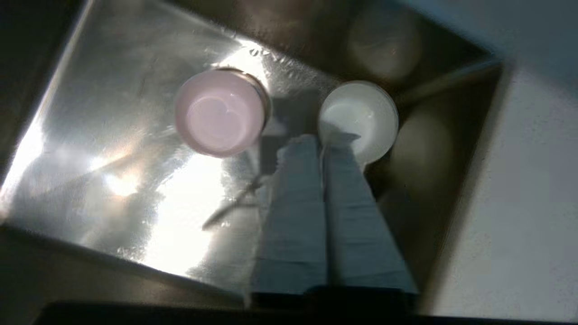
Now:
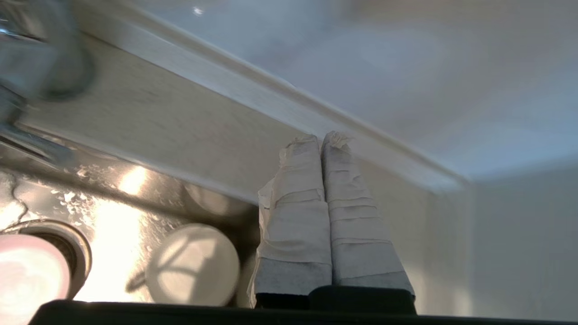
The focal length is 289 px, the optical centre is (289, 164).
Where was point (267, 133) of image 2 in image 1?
out of view
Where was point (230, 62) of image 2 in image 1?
out of view
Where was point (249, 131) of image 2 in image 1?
out of view
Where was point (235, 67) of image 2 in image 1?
out of view
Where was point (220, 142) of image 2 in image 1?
out of view
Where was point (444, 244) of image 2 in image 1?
out of view
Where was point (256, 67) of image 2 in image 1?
out of view
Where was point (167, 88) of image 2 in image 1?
out of view
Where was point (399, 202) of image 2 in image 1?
out of view
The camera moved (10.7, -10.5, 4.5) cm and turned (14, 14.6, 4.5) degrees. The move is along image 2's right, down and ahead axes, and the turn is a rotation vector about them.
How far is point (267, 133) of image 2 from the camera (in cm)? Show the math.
In image 1: out of view, so can't triangulate
Depth by eye ≈ 27.5 cm
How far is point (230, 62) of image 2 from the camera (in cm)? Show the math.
In image 1: out of view, so can't triangulate
Depth by eye ≈ 22.5 cm
